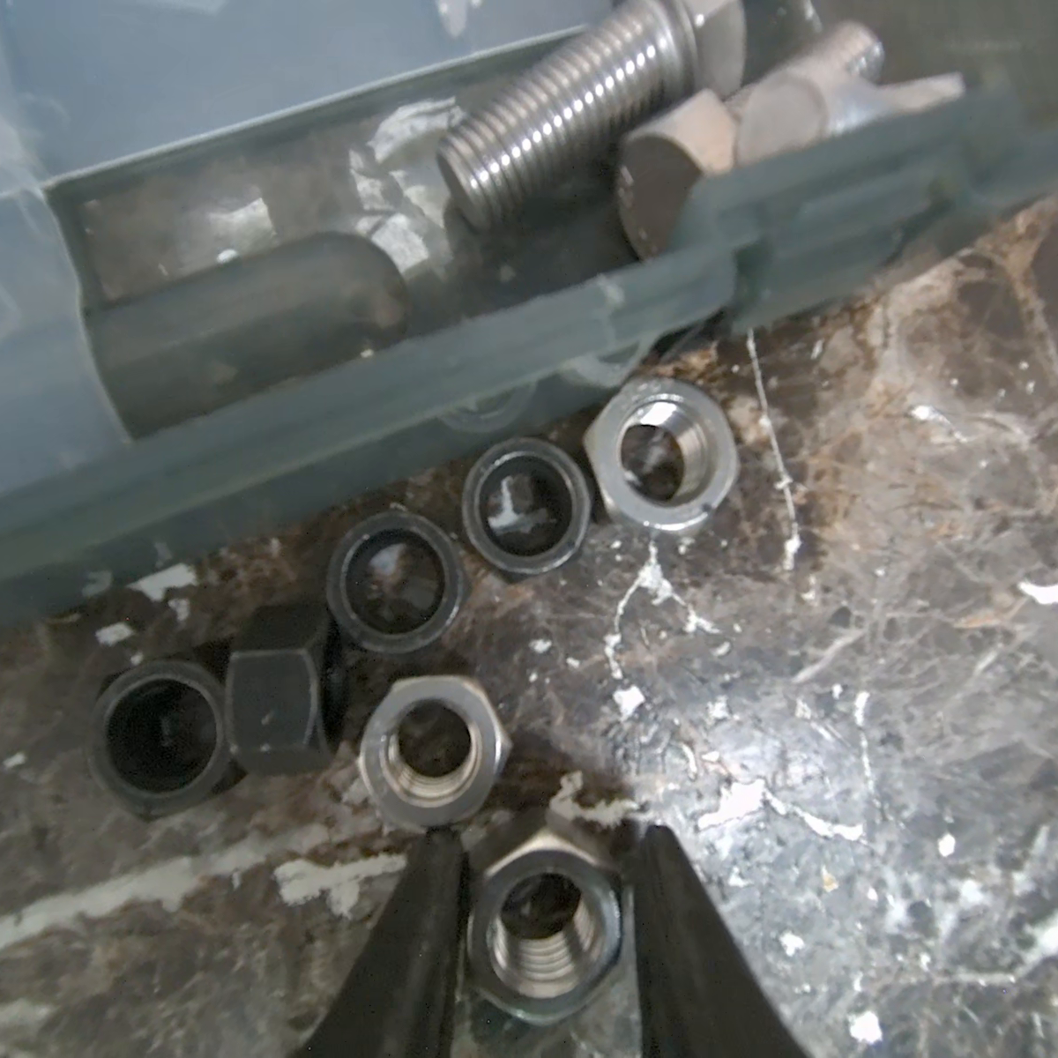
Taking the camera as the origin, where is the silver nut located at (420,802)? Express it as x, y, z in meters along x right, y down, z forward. (-0.019, 0.039, 0.091)
